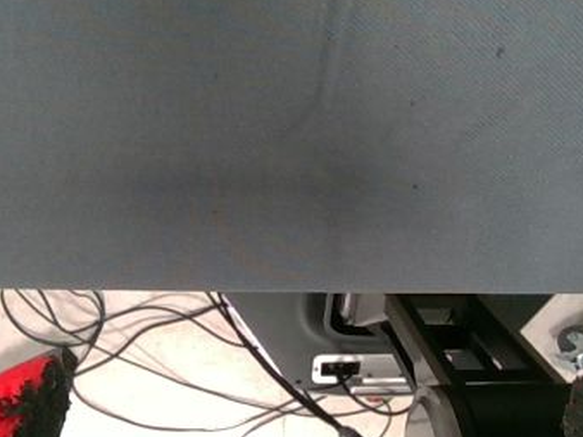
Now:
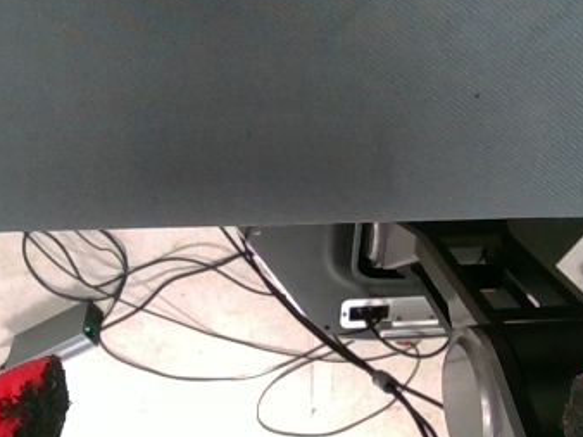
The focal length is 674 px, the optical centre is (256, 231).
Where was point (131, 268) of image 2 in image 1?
[108, 315]
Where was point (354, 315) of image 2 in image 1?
[325, 370]
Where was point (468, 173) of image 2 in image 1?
[408, 253]
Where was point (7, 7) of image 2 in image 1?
[8, 98]
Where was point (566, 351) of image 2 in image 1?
[521, 414]
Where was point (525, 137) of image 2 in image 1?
[457, 223]
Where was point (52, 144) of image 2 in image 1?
[39, 214]
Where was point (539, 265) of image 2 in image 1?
[503, 329]
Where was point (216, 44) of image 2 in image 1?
[188, 135]
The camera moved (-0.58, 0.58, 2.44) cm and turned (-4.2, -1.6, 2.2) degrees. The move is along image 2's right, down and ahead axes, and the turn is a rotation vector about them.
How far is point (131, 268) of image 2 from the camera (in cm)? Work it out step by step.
Match in image 1: (108, 315)
Lens distortion: small
With the camera's turn undone = (108, 315) rotated by (4.2, 1.6, -2.2) degrees = (131, 270)
Shift in y = 270 - 268 = 2 px, too small to triangulate
Depth by eye ~ 135.3 cm
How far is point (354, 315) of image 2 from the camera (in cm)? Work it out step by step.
Match in image 1: (325, 370)
Lens distortion: small
With the camera's turn undone = (325, 370) rotated by (4.2, 1.6, -2.2) degrees = (347, 316)
Shift in x = 347 - 354 = -7 px, too small to triangulate
Depth by eye ~ 99.5 cm
